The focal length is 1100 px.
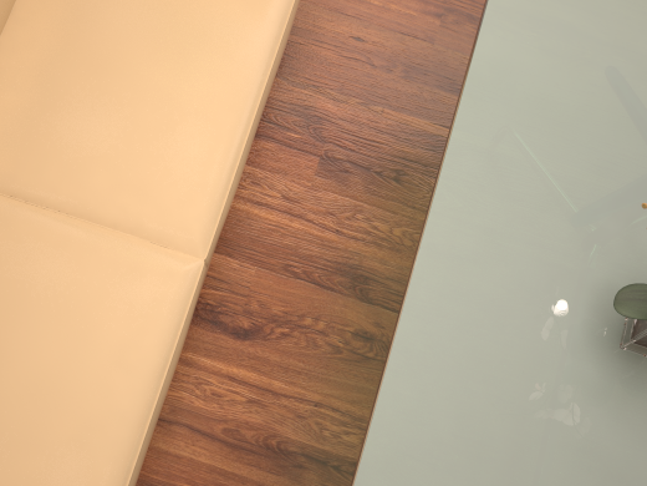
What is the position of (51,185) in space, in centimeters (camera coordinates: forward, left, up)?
(222, 56, 12)

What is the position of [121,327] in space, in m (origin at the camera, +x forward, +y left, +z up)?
(2.12, 0.40, -0.16)

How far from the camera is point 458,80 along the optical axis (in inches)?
116

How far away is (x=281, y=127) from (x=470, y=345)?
95 centimetres

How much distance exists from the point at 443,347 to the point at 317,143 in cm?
89

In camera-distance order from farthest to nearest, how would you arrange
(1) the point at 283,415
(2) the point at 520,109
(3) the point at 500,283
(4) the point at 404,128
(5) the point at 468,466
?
(4) the point at 404,128, (1) the point at 283,415, (2) the point at 520,109, (3) the point at 500,283, (5) the point at 468,466

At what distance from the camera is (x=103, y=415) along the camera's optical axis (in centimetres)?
205

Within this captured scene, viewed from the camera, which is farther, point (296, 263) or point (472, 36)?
point (472, 36)

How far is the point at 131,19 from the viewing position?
237 cm

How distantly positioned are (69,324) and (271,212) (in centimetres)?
76

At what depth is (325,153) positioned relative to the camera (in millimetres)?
2807

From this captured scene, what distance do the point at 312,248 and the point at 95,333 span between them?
75 centimetres

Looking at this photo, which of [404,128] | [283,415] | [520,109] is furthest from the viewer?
[404,128]

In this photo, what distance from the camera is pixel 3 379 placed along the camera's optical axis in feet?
6.71

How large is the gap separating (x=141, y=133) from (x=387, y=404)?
0.76 metres

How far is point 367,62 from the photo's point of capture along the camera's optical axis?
2920 mm

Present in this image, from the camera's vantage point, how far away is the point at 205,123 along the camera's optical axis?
2.31 metres

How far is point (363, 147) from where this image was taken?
9.29 ft

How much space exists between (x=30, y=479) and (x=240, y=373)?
2.26 ft

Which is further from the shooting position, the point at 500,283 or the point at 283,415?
the point at 283,415

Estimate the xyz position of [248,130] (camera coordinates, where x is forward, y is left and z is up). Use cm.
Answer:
(234, 16, 24)

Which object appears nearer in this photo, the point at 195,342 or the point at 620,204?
the point at 620,204

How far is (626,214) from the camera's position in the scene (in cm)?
225
